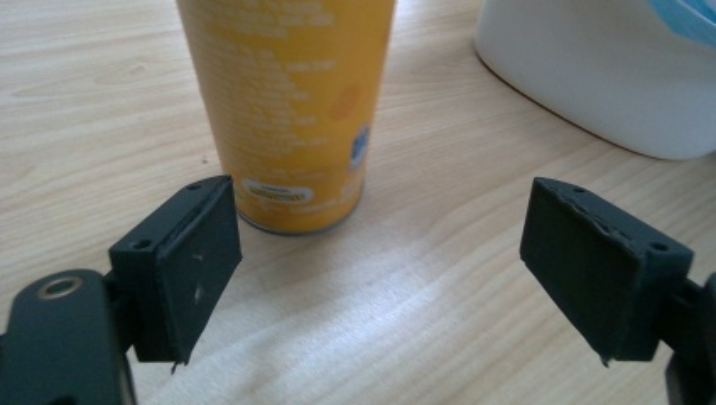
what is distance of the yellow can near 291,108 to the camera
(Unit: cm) 11.4
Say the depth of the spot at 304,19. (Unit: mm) 93
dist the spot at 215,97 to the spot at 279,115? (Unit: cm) 2.3
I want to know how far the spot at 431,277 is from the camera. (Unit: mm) 165
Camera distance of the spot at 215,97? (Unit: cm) 11.9
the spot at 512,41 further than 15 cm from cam yes
